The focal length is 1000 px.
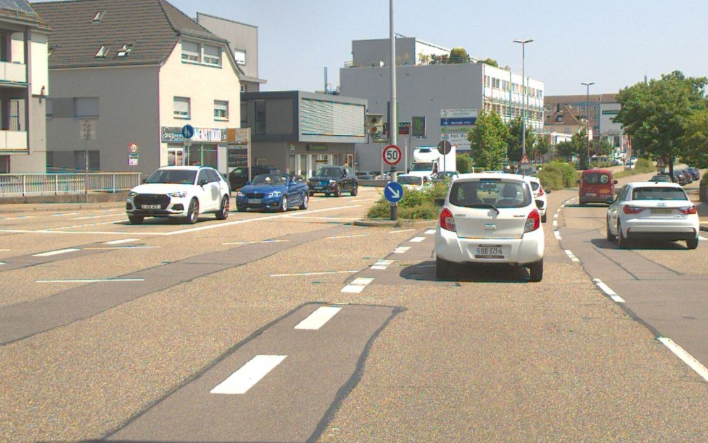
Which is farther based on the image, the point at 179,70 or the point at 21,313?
the point at 179,70

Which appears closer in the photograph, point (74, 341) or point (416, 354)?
point (416, 354)

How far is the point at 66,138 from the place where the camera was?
214ft

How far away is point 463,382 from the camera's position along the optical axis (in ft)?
24.4

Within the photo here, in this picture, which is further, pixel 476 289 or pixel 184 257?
pixel 184 257

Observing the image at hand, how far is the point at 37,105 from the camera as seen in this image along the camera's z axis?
52794 millimetres

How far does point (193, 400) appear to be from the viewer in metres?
6.97

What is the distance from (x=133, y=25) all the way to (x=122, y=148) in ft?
27.6

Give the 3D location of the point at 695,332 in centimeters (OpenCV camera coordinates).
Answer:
(344, 107, 985)

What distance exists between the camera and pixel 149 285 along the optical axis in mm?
13754

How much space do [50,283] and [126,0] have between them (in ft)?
190

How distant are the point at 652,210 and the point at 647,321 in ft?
34.9

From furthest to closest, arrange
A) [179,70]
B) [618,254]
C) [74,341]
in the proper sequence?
[179,70]
[618,254]
[74,341]

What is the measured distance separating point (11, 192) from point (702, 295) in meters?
34.4

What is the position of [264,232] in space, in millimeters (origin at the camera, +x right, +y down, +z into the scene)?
(-2243, 253, 25553)

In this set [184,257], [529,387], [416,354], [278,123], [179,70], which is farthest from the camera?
[278,123]

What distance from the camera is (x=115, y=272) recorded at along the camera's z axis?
15420 millimetres

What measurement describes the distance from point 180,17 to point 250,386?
62941 mm

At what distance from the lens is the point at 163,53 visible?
207 ft

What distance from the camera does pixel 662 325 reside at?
1021 cm

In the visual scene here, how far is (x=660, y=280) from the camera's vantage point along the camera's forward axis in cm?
1452

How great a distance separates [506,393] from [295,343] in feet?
8.65

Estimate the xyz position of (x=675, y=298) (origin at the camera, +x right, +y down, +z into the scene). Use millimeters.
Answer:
(4106, 941, 12502)
